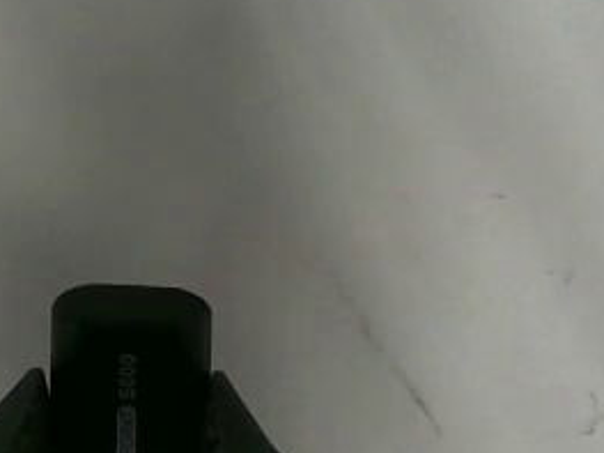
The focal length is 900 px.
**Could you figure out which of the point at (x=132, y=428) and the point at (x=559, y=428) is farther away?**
point at (x=559, y=428)

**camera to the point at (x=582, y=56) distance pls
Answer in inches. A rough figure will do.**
5

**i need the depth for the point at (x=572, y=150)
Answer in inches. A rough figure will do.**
6

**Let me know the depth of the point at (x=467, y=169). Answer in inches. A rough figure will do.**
6

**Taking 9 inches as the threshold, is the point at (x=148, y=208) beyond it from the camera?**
Nope.

